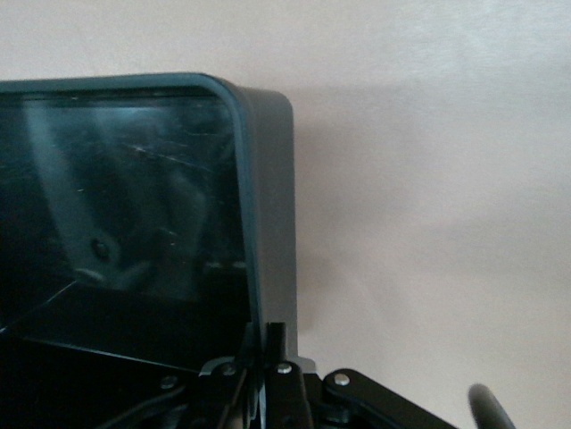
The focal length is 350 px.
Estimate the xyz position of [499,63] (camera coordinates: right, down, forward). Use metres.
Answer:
(0.126, -0.091, 0.204)

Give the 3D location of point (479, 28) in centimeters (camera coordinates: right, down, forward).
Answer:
(11.2, -11.0, 20.0)

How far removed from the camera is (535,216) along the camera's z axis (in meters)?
0.228

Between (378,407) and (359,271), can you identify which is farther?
(359,271)

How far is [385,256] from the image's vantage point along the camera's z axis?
0.255 meters

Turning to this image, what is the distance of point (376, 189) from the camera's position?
241mm

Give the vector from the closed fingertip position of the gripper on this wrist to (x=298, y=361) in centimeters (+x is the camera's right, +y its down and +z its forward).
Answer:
(1.6, 1.4, 1.2)

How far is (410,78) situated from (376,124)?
0.034 metres

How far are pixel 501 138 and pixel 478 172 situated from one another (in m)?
0.025

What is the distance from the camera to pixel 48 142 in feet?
0.744

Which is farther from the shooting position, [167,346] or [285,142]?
[167,346]

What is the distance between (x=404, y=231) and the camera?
9.72 inches

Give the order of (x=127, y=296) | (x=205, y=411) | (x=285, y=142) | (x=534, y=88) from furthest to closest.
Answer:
(x=127, y=296) → (x=534, y=88) → (x=285, y=142) → (x=205, y=411)

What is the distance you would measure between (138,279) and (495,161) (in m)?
0.273

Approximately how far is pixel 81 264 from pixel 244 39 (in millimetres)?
215

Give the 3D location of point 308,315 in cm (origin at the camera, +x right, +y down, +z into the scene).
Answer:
(1.7, 8.1, 28.2)

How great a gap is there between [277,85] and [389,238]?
132 millimetres

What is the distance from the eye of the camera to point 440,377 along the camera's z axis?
0.281 meters

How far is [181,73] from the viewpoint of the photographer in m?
0.107

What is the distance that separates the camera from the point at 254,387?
0.430 feet

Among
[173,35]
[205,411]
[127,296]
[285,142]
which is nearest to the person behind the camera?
[205,411]

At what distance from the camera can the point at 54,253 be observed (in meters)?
0.274

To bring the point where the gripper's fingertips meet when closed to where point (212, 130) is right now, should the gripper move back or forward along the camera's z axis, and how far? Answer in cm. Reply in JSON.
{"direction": "forward", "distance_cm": 4.6}

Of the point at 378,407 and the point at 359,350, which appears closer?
the point at 378,407

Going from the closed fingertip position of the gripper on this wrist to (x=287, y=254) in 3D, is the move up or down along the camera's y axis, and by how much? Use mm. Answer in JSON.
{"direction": "up", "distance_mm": 41}

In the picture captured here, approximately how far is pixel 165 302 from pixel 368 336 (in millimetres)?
166

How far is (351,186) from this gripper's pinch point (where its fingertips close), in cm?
12.6
